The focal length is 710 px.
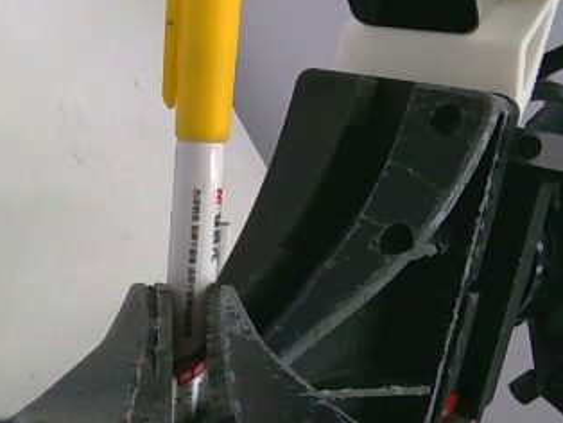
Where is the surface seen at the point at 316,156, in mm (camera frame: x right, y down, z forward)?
(9, -15, 192)

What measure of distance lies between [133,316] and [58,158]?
0.38 meters

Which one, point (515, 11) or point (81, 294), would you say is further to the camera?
point (81, 294)

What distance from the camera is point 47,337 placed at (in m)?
0.38

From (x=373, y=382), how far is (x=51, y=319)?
256 mm

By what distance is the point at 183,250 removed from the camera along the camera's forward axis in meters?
0.14

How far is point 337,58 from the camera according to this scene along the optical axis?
0.23m

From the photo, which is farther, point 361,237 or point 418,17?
point 418,17

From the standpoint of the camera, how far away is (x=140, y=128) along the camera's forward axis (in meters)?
0.59

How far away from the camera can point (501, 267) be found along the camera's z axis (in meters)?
0.20

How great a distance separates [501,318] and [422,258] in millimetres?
29

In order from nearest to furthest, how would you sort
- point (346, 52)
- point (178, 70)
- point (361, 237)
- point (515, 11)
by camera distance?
1. point (178, 70)
2. point (361, 237)
3. point (515, 11)
4. point (346, 52)

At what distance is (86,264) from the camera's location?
43.8 cm

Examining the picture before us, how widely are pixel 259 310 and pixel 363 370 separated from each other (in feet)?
0.11

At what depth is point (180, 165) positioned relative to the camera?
0.14 m

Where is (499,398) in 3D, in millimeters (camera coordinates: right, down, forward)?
(207, 180, 702)

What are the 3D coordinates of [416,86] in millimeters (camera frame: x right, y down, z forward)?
(34, -31, 183)

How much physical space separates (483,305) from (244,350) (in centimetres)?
11.1

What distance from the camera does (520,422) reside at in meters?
0.69

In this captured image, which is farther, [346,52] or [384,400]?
[346,52]

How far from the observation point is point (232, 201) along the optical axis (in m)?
0.65

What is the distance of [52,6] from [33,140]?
172 millimetres

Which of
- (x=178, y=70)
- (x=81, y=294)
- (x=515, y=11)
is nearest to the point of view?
(x=178, y=70)
